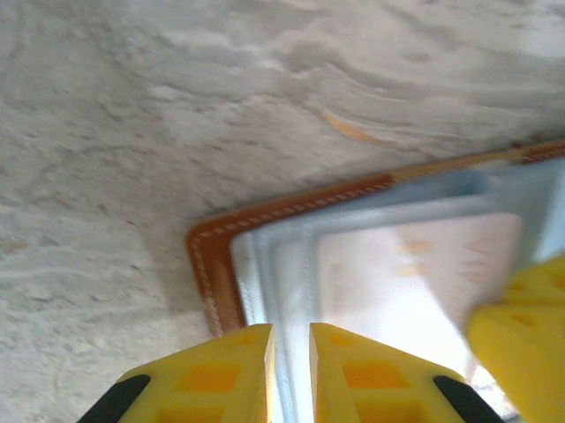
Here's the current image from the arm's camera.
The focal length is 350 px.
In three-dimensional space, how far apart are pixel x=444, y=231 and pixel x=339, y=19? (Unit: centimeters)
Approx. 6.0cm

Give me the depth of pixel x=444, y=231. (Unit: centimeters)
Approx. 9.5cm

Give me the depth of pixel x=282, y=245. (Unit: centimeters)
Approx. 9.3cm

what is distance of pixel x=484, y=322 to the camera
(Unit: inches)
Approx. 4.0in

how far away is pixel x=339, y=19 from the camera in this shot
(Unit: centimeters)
Approx. 7.6cm

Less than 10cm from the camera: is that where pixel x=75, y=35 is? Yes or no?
Yes

